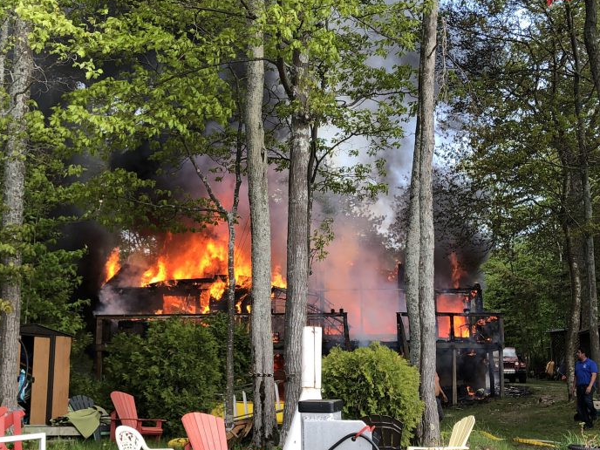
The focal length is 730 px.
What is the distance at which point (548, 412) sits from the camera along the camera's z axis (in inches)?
733

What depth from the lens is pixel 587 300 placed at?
26885mm

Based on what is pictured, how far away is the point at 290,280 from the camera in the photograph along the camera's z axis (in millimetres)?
11781

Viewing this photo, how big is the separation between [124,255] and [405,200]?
47.5 ft

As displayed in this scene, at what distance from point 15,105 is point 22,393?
6.14 m

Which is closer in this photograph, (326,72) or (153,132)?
(153,132)

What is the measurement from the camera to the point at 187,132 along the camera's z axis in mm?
16047

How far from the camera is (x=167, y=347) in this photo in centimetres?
1547

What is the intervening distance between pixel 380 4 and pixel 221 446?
8.14m

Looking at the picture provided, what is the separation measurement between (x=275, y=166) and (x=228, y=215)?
17.6 meters

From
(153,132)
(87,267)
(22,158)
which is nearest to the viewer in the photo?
(22,158)

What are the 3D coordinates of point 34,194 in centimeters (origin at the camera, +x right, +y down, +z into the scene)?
(-619, -70, 1696)

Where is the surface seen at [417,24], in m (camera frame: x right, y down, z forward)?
(2.20, -3.75, 13.64)

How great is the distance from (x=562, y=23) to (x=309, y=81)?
1355 cm

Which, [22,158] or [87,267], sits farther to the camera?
[87,267]

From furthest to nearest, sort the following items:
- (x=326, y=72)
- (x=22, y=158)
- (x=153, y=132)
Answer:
(x=326, y=72), (x=153, y=132), (x=22, y=158)

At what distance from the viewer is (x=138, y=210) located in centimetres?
1868

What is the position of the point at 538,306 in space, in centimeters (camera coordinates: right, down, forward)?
(1181, 404, 3623)

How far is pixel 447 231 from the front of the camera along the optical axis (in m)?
34.8

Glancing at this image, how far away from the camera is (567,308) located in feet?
109

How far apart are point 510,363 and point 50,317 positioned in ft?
72.0

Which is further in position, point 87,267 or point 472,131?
point 87,267

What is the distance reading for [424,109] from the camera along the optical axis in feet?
42.0
